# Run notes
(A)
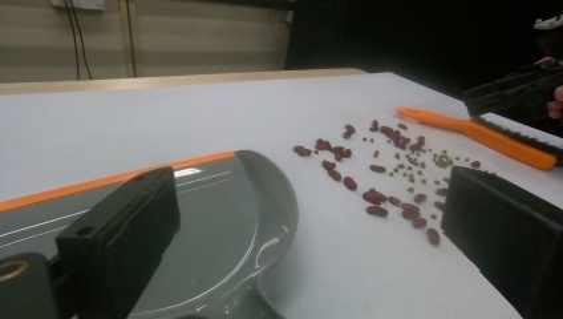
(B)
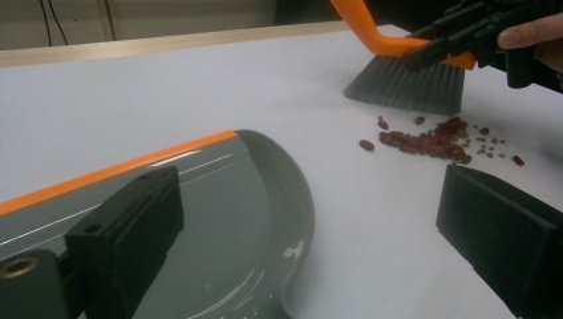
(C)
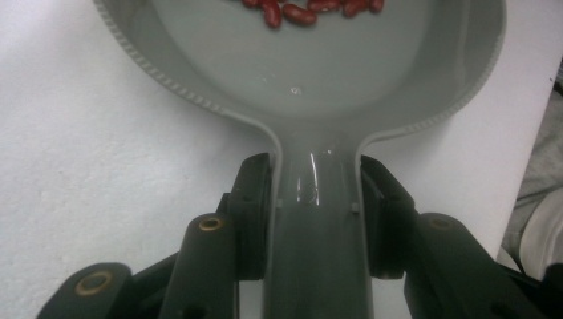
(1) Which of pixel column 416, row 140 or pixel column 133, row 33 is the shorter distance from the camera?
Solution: pixel column 133, row 33
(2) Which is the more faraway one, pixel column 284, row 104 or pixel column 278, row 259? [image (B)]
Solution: pixel column 284, row 104
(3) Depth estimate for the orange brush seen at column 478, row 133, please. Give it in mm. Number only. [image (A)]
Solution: 413
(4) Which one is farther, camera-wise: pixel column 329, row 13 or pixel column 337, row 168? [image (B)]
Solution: pixel column 329, row 13
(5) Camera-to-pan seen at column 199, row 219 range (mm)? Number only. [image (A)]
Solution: 204
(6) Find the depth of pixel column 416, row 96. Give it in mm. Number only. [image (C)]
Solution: 115
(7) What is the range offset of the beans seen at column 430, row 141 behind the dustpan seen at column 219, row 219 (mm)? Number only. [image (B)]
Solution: 110
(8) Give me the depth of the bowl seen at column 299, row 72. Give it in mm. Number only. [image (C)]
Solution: 125
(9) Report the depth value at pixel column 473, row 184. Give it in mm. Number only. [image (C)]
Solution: 138
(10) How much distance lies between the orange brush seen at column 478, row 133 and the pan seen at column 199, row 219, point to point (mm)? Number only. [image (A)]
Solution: 409
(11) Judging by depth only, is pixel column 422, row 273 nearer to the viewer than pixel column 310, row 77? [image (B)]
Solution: Yes
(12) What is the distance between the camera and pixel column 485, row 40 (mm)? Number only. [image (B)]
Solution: 273
